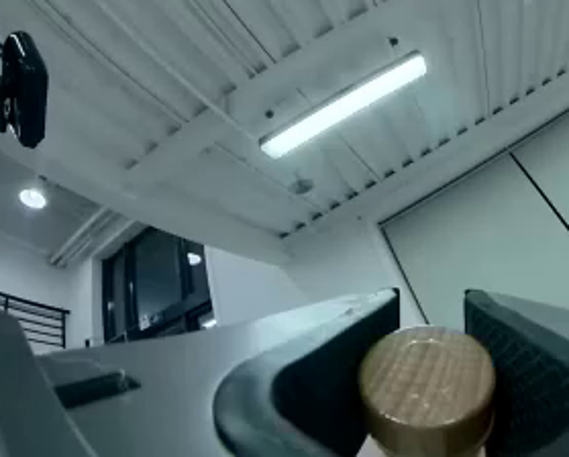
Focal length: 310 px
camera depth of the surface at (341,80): 6.6 ft
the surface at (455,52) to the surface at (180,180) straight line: 8.2 ft
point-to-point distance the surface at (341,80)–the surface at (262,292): 9.3 ft
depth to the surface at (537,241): 7.8 ft
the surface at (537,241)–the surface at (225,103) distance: 9.9 ft
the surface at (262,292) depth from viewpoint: 13.5 ft
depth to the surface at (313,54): 5.6 ft
